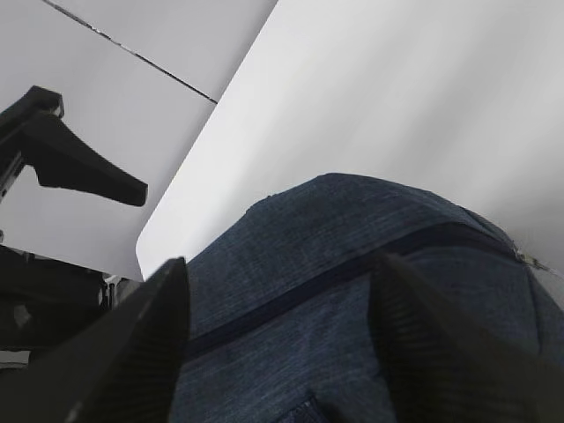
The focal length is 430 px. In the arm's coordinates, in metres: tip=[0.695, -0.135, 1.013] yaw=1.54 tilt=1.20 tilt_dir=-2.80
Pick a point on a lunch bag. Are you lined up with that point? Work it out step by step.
Lunch bag: pixel (353, 230)
Going straight down, the gripper lands at: (538, 400)
Gap right in the image ≈ -0.011 m
Gap up in the image ≈ 0.049 m
Image right, in the arm's axes = (cos(yaw), sin(yaw)) = (cos(1.54), sin(1.54)) = (0.031, 1.000)
Image up, in the arm's axes = (-sin(yaw), cos(yaw)) = (-1.000, 0.031)
Move = gap right × image right + gap up × image up = -0.011 × (0.031, 1.000) + 0.049 × (-1.000, 0.031) = (-0.049, -0.009) m
Target = tip + move = (0.695, -0.135) + (-0.049, -0.009) = (0.646, -0.144) m
Distance to move = √((-0.049)² + (-0.009)²) = 0.050 m
Lined up (within 0.02 m)? 0.050 ≥ 0.02, so no
